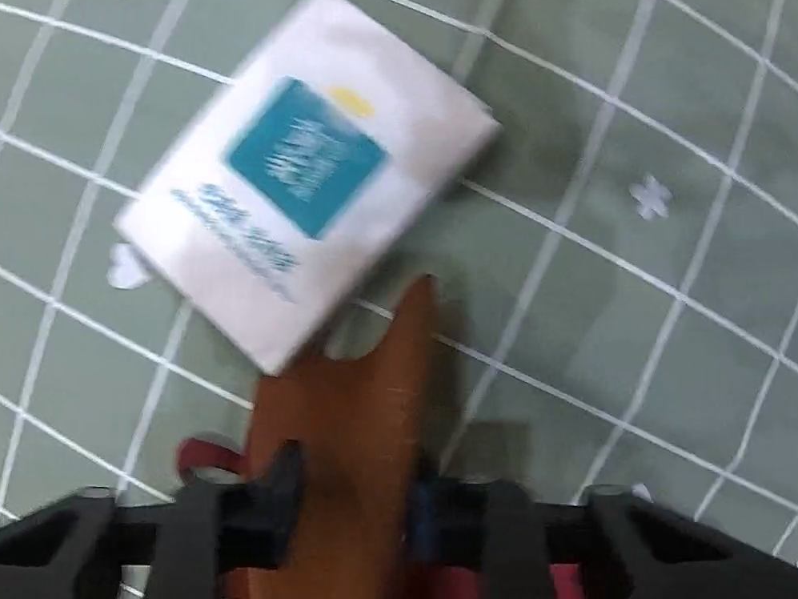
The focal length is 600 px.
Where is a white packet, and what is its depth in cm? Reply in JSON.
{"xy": [302, 170], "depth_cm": 16.5}
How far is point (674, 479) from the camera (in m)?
0.18
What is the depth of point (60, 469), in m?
0.20
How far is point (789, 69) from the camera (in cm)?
16.0
